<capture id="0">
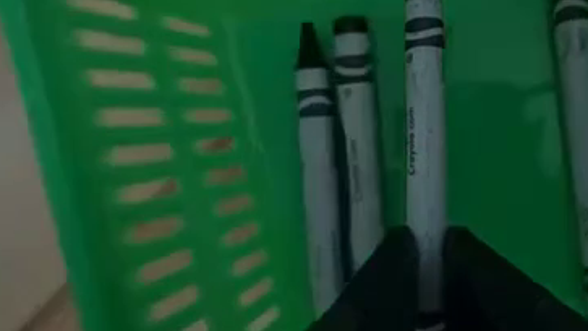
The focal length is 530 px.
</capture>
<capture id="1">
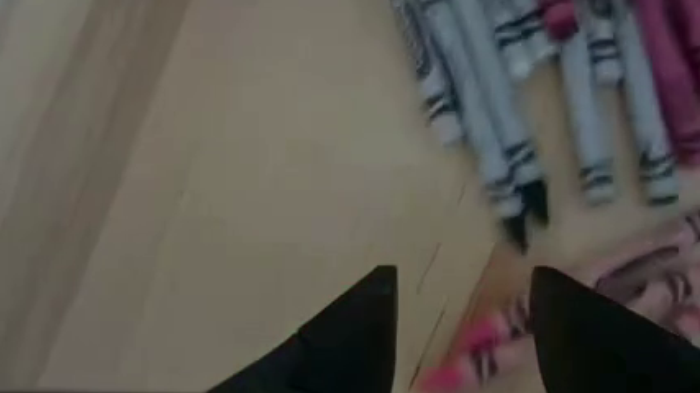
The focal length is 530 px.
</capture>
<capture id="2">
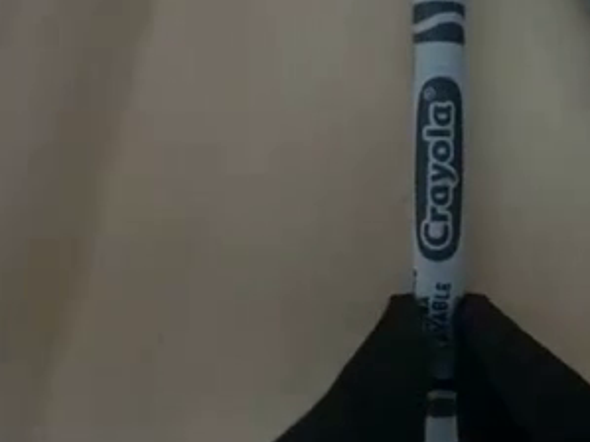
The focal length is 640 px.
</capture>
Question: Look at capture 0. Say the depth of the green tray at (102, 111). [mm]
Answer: Somewhere near 102 mm.

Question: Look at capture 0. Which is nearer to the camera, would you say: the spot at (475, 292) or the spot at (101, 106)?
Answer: The spot at (475, 292) is closest.

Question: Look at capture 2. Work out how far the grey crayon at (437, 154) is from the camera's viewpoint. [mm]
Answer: Close to 100 mm.

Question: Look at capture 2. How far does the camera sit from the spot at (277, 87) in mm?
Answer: 109 mm, roughly.

